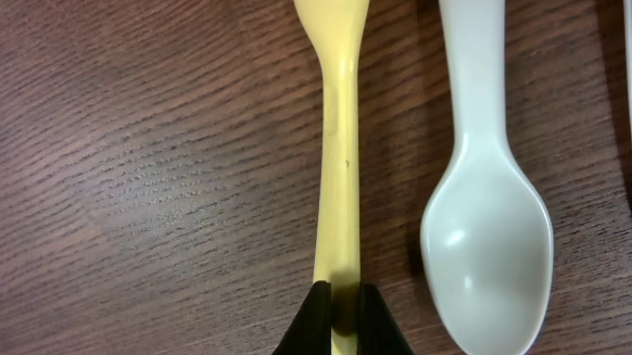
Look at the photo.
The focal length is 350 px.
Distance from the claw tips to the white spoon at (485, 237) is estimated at 4 centimeters.
